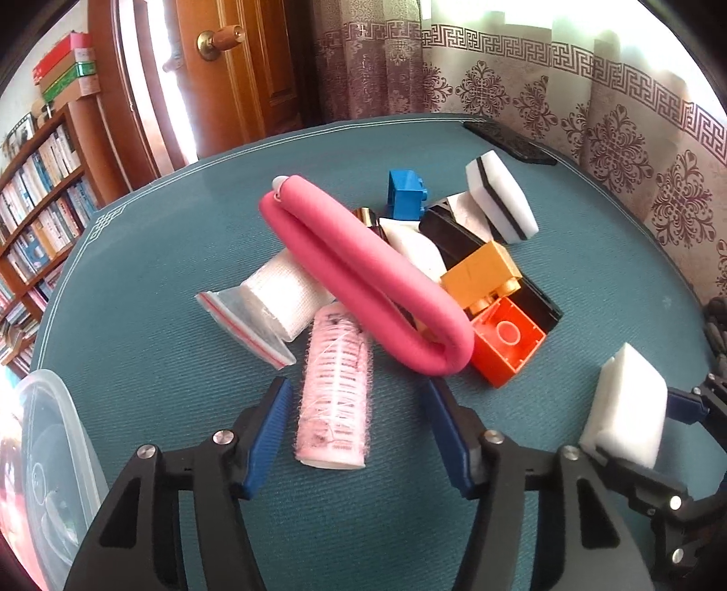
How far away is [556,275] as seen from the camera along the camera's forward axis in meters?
0.161

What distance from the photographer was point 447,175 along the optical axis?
249 millimetres

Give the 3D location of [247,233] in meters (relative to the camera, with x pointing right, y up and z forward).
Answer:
(-0.088, 0.061, 0.204)

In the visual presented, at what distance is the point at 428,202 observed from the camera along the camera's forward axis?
216 mm

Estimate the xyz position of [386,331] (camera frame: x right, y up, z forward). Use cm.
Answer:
(1.1, -0.8, 10.8)

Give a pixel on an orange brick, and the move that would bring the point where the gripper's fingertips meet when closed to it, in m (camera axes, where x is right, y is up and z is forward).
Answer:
(505, 346), offset (0.066, 0.019, -0.017)

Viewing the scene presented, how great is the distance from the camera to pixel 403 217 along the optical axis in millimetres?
192

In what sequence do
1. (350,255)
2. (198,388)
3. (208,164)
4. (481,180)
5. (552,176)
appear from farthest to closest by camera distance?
1. (208,164)
2. (552,176)
3. (481,180)
4. (198,388)
5. (350,255)

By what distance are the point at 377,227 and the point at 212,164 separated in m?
0.312

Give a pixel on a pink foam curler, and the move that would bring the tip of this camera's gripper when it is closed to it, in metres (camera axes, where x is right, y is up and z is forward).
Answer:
(364, 277), offset (0.002, 0.047, -0.031)

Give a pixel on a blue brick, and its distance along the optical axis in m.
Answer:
(407,193), 0.175 m

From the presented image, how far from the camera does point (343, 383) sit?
0.335 feet

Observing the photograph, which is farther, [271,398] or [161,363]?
[161,363]

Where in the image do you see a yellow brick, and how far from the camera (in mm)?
(482, 268), 114 mm

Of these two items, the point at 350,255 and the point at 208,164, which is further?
the point at 208,164

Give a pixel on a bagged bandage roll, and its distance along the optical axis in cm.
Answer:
[273,305], 11.2 cm

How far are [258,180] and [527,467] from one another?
31.6 cm

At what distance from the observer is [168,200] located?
0.269 m

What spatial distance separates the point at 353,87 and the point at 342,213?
1.872 ft

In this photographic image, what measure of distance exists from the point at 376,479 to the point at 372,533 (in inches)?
0.97

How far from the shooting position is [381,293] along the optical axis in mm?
108

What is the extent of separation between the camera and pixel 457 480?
0.068 metres

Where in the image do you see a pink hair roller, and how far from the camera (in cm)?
(334, 391), 10.0 cm
